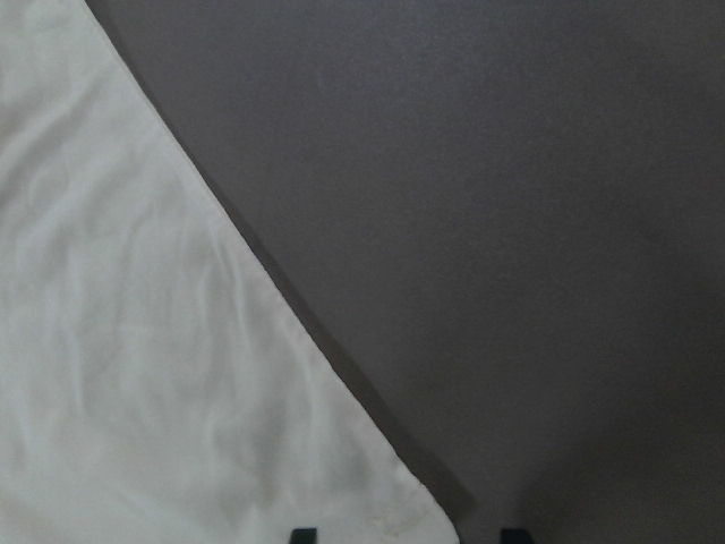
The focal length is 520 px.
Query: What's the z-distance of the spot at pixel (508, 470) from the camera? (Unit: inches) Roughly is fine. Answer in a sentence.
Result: The z-distance from the camera to the spot at pixel (508, 470) is 6 in.
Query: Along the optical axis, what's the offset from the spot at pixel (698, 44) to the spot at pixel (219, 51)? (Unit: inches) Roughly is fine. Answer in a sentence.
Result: The difference in camera distance, the spot at pixel (219, 51) minus the spot at pixel (698, 44), is 2 in.
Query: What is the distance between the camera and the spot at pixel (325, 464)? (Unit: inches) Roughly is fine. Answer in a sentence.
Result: The distance from the camera to the spot at pixel (325, 464) is 7 in.
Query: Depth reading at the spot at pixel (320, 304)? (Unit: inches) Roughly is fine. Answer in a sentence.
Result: The camera is separated from the spot at pixel (320, 304) by 7 in.
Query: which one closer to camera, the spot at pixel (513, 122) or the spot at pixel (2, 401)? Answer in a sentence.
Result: Of the spot at pixel (513, 122) and the spot at pixel (2, 401), the one in front from the camera's view is the spot at pixel (513, 122).
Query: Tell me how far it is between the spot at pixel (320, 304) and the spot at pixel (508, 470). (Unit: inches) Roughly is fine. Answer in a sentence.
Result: The spot at pixel (508, 470) lies at a distance from the spot at pixel (320, 304) of about 3 in.
